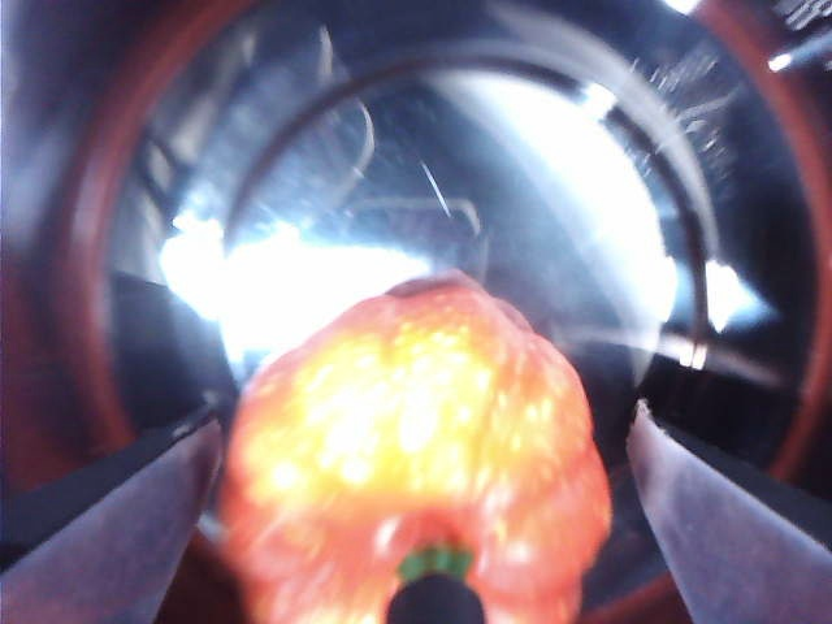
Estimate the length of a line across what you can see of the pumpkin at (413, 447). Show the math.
Physical span ≈ 6.9 cm
Edge pixels: (229, 447), (596, 447)
Apparent span = 596 - 229 = 367 px
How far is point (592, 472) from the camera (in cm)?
10.9
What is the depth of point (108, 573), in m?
0.078
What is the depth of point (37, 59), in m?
0.128
